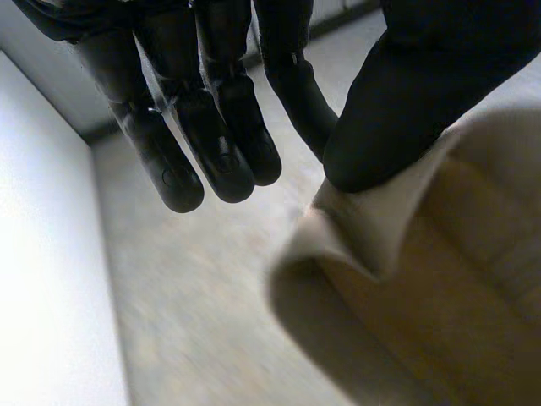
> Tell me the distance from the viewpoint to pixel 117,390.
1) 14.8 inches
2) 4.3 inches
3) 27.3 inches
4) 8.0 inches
3) 27.3 inches
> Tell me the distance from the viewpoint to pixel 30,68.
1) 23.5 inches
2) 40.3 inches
2) 40.3 inches
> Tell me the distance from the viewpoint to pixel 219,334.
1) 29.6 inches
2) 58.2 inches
1) 29.6 inches
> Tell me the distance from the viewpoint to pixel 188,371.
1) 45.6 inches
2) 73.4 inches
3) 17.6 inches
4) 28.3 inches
4) 28.3 inches
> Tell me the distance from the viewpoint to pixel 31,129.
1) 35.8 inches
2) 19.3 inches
1) 35.8 inches
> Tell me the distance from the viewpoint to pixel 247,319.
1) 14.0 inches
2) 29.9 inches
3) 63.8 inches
2) 29.9 inches
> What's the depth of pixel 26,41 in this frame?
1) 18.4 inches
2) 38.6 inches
2) 38.6 inches
